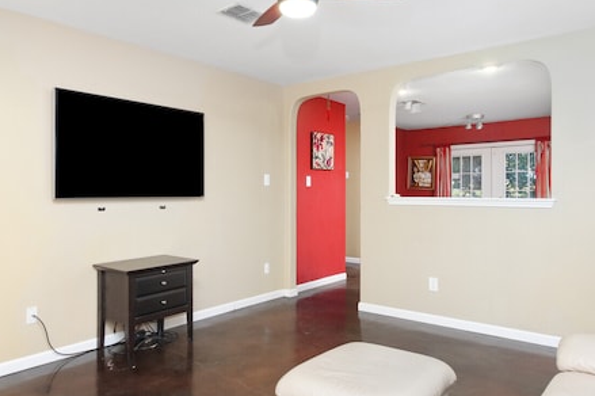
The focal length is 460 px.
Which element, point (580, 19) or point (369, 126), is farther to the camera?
point (369, 126)

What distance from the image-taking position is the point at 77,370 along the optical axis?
10.0ft

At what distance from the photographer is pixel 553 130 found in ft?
11.9

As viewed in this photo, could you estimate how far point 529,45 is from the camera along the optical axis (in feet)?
12.3

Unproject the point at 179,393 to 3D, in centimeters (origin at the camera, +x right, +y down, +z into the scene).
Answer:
(-71, 118, 272)

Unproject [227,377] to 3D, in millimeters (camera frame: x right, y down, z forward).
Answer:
(-466, 1179, 2979)

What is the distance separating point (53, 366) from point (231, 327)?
1.45 meters

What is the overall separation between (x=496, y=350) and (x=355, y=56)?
270 centimetres

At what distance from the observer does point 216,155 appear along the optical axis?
449 centimetres

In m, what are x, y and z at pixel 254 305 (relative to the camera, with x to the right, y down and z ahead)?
(-0.47, 1.15, 4.85)

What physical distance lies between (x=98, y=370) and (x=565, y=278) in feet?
11.6

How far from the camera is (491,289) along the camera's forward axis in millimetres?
3984

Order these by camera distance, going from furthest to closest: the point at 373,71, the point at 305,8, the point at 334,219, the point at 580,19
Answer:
the point at 334,219
the point at 373,71
the point at 580,19
the point at 305,8

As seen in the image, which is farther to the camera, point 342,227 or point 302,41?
point 342,227

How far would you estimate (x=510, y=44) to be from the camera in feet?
12.5

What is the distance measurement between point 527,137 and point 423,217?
4.56m

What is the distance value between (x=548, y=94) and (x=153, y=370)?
5801 millimetres

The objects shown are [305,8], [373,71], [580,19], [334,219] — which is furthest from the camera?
[334,219]

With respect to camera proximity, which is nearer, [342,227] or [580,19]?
[580,19]

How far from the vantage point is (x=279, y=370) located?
3.11 meters

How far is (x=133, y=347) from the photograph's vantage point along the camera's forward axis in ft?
10.7

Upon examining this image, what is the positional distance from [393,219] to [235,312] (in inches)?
72.4

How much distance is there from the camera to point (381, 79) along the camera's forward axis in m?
4.54
